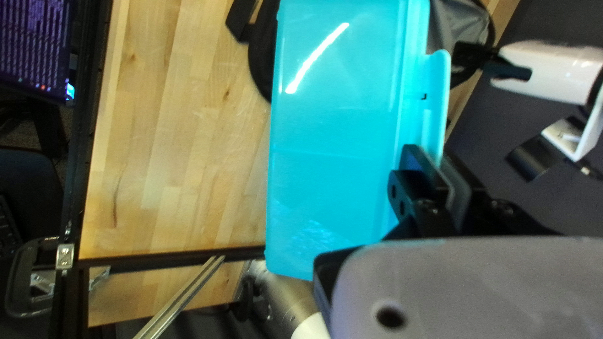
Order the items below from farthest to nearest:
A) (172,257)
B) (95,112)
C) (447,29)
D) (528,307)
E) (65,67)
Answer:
(172,257), (447,29), (95,112), (65,67), (528,307)

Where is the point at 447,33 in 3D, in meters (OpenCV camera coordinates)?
(0.214, -0.183, 0.461)

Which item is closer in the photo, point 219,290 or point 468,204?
point 468,204

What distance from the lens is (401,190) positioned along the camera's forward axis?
147 mm

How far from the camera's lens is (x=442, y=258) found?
0.085 metres

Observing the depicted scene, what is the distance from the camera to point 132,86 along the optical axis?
43.3 centimetres

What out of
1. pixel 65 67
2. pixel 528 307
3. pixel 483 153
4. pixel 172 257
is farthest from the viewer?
pixel 483 153

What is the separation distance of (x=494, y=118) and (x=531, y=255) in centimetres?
97.2

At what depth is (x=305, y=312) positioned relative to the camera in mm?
674

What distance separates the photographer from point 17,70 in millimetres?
369

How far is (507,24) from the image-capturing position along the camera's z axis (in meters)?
0.732

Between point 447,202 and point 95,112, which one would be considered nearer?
point 447,202

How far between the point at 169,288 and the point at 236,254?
0.137m

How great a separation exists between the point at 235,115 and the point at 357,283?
467 millimetres

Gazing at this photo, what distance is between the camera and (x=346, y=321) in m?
0.074

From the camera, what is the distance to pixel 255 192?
0.617 metres

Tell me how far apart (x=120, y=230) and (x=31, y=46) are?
0.283 m

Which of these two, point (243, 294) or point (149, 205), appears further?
point (243, 294)

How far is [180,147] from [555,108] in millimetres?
873

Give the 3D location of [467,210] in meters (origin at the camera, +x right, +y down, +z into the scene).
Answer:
(0.065, 0.017, 0.123)

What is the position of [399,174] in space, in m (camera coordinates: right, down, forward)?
(0.049, 0.005, 0.153)

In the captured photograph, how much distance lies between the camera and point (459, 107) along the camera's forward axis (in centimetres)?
84.3

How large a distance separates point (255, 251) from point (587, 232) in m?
0.741
